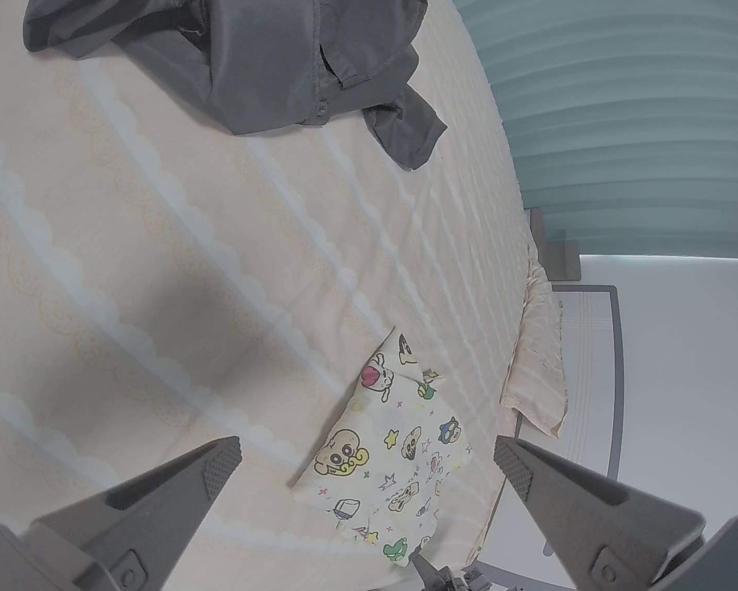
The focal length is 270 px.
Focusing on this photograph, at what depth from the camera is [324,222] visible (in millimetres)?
234

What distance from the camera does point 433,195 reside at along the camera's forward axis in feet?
1.284

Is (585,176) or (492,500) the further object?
(585,176)

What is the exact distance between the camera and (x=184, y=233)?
0.480ft

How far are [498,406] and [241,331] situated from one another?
0.792 metres

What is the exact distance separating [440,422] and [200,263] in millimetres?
333

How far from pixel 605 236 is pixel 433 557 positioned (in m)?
1.846

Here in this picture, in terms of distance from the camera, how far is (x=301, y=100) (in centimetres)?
17.3

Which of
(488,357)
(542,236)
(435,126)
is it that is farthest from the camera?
(542,236)

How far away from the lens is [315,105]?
0.186 meters

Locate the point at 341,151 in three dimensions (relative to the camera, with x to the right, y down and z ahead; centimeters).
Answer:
(-2.7, -14.3, 25.0)

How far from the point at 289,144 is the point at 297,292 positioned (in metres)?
0.126

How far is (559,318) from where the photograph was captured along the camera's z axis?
3.856 feet

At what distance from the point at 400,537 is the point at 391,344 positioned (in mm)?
259

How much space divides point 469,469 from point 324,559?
47.8cm

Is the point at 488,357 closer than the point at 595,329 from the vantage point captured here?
Yes

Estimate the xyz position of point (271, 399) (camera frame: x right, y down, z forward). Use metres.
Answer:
(-0.075, 0.079, 0.188)

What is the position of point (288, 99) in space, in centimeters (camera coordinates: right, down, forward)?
(-5.7, -14.1, 16.5)

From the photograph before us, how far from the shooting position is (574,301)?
1245 mm

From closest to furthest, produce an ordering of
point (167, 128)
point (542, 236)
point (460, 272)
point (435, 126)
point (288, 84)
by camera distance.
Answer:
point (167, 128) < point (288, 84) < point (435, 126) < point (460, 272) < point (542, 236)

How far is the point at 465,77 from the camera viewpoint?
1.953 feet

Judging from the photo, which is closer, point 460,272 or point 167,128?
point 167,128

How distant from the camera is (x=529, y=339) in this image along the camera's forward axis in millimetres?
859
